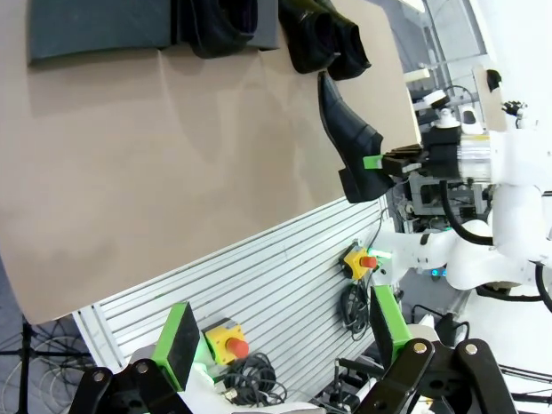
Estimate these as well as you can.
Of the pair the spot at pixel (7, 131) and the raised shoe at (348, 133), the one farther out is the raised shoe at (348, 133).
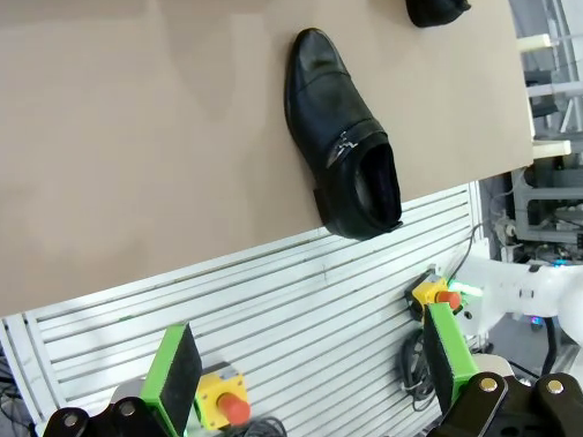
Of the pair the dress shoe at (343, 151) and the spot at pixel (548, 257), the one farther out is the spot at pixel (548, 257).
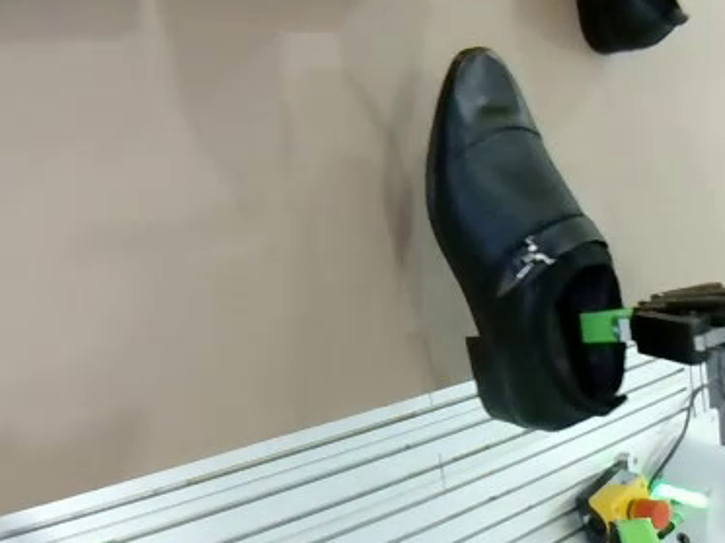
Of the pair the spot at pixel (642, 197) and the shoe at (529, 265), the one farther out is the spot at pixel (642, 197).
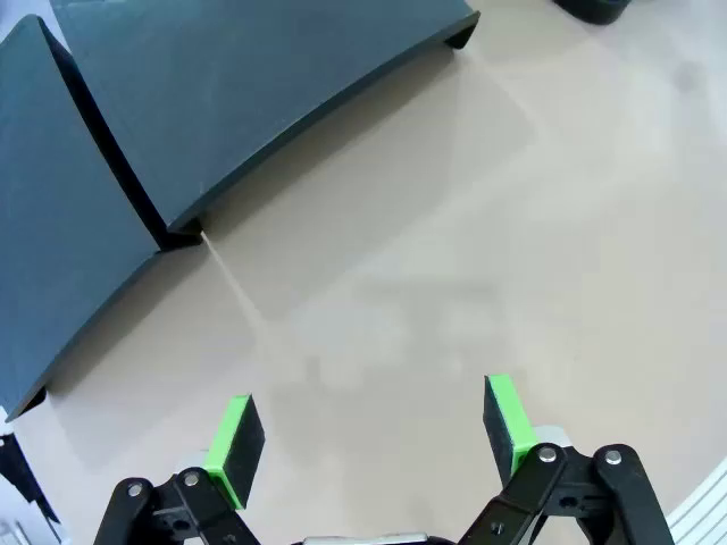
Of the pair the matte-black stand at (285, 92) and the spot at pixel (512, 496), the one farther out is the matte-black stand at (285, 92).
